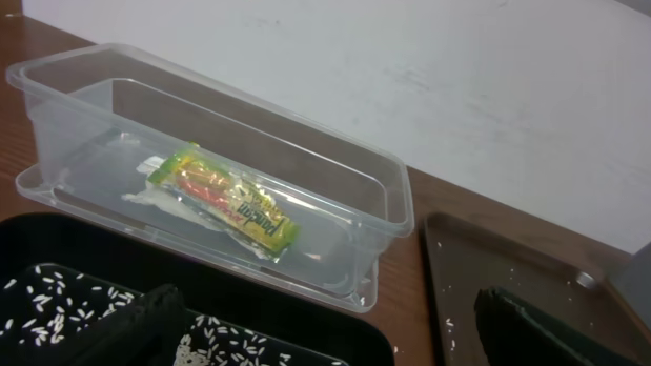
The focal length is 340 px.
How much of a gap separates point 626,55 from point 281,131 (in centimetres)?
54.7

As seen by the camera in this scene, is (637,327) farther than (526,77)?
No

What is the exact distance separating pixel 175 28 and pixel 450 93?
468 millimetres

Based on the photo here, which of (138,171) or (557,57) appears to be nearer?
(138,171)

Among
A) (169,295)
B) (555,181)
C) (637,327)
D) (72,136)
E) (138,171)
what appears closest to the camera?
(169,295)

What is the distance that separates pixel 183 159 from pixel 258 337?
14.9 cm

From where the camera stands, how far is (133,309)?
0.253ft

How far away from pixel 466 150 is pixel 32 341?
60.5cm

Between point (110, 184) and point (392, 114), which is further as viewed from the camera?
point (392, 114)

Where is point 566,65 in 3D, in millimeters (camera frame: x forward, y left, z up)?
(526, -378, 184)

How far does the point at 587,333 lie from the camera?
0.396 meters

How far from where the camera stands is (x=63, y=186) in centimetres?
29.8

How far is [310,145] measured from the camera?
363 millimetres

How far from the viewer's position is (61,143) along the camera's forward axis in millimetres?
275

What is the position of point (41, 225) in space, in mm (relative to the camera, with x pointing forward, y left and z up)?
(230, 191, -29)

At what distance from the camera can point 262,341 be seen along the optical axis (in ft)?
0.835

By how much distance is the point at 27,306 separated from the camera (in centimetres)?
22.0

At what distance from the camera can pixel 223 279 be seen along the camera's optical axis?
0.804 feet

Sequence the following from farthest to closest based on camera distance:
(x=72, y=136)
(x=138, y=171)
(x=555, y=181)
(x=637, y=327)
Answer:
(x=555, y=181)
(x=637, y=327)
(x=138, y=171)
(x=72, y=136)

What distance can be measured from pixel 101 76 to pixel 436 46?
0.455 m

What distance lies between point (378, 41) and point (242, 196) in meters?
0.374

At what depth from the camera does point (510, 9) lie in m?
0.499

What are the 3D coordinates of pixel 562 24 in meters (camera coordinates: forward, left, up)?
(0.502, -0.355, 0.237)
